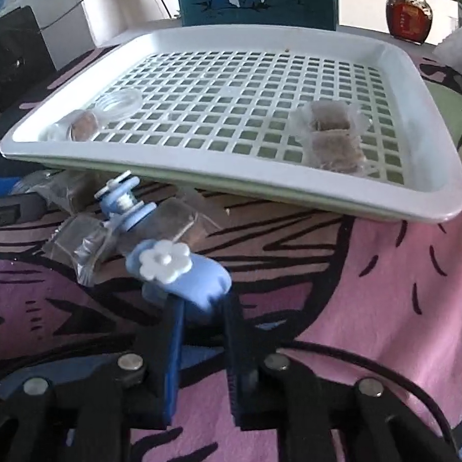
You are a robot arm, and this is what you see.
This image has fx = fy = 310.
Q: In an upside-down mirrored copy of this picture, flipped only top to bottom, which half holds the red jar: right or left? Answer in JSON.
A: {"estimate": "right"}
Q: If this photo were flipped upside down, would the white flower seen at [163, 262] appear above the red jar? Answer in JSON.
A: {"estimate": "yes"}
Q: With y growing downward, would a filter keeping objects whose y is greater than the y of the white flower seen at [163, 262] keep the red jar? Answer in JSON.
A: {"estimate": "no"}
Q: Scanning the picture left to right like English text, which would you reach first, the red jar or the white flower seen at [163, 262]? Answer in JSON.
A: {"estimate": "the white flower"}
